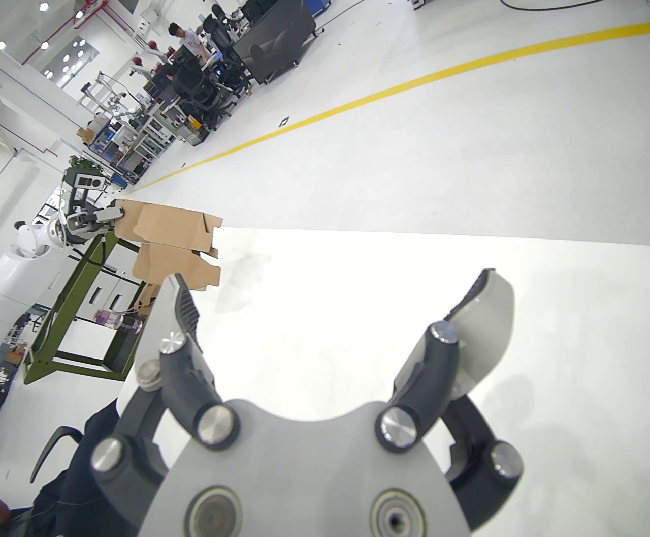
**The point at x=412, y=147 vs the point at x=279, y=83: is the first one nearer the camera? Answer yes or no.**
yes

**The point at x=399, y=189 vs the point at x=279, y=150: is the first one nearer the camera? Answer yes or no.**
yes

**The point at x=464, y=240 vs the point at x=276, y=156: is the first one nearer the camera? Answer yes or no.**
yes

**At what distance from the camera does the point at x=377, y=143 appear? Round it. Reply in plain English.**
It's about 1.5m away.

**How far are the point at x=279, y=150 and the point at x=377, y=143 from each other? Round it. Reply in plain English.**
That's roughly 1.0m.

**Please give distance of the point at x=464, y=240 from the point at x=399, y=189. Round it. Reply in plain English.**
It's about 1.0m.

